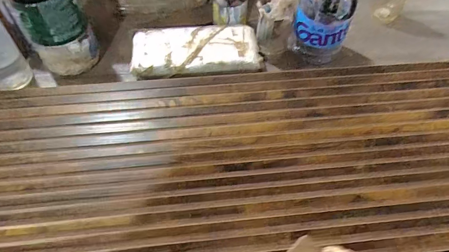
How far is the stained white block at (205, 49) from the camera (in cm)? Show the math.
Opposite edges: (131, 55), (258, 48)
Physical span ≈ 23.4 cm
Apparent span = √((258 - 131)² + (55 - 48)²) = 127 px
Focal length ≈ 330 px
Distance from the camera = focal length × physical span / apparent span = 330 × 23.4 / 127 = 60.8 cm
